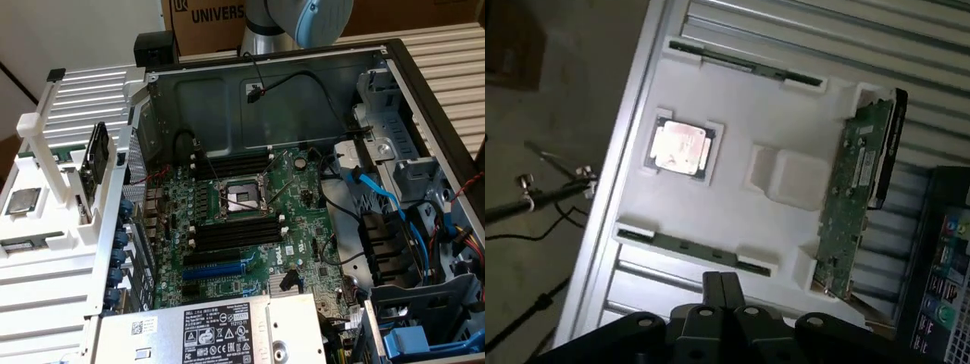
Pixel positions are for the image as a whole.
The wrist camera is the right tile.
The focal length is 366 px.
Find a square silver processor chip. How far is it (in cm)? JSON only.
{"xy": [680, 147], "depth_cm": 31.7}
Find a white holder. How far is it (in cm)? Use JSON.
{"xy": [787, 118], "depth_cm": 32.9}
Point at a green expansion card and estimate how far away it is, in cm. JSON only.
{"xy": [853, 191], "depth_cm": 27.4}
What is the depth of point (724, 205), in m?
0.33
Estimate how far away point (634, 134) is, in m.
0.34
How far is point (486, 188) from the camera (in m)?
1.21
